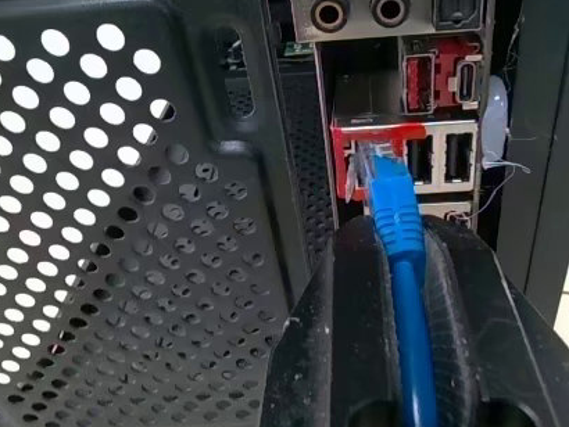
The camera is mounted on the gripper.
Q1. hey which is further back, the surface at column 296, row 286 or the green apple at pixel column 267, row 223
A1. I can't see the green apple here.

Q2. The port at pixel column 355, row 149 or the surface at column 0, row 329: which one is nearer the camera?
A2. The port at pixel column 355, row 149

